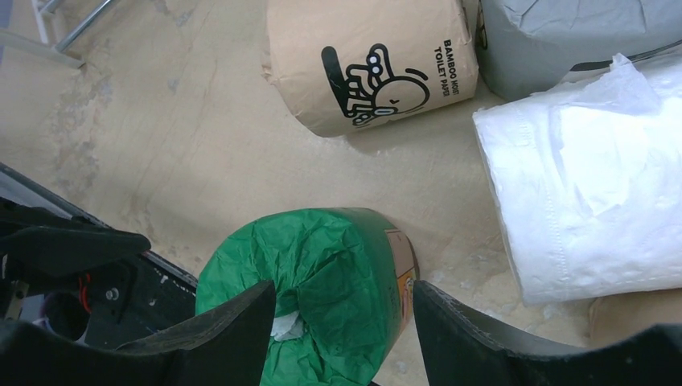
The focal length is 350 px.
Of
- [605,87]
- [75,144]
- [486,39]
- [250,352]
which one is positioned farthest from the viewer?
[75,144]

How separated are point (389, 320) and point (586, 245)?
98mm

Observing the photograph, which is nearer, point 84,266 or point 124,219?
point 84,266

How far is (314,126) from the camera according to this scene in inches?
9.28

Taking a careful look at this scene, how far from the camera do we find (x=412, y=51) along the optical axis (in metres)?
0.188

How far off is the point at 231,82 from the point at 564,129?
29.7cm

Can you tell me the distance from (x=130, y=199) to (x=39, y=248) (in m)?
0.175

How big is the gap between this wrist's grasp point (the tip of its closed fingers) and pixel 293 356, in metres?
0.065

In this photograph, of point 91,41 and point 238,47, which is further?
point 91,41

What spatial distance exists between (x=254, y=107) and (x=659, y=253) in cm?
30.9

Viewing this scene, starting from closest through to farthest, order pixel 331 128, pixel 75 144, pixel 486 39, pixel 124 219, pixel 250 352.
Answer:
pixel 250 352 < pixel 486 39 < pixel 331 128 < pixel 124 219 < pixel 75 144

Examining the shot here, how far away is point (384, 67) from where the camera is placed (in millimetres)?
196

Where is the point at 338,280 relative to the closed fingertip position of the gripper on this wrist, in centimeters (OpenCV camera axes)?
(-0.2, 0.4, 2.2)

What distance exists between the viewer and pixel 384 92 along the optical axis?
207mm

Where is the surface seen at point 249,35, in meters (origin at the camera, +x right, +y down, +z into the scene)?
(-0.094, -0.156, 0.335)

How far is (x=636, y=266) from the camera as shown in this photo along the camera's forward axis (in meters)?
0.141

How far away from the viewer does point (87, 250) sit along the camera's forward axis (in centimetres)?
24.2

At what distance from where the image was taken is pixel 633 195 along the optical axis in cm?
13.4

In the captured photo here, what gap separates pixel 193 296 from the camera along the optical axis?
0.357 m

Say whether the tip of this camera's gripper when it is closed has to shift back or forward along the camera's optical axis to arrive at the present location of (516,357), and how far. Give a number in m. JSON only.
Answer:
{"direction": "back", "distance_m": 0.087}

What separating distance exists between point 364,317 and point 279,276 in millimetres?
47

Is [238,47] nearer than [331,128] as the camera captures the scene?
No

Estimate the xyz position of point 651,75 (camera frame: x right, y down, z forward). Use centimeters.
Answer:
(12.6, -5.0, 14.3)

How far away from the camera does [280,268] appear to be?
0.581 feet

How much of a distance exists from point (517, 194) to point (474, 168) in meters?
0.114

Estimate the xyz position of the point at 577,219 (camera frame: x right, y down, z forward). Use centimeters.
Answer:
(9.4, 0.9, 14.1)

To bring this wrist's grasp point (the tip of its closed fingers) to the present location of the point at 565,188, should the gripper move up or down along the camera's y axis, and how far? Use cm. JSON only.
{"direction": "up", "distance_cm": 4.0}
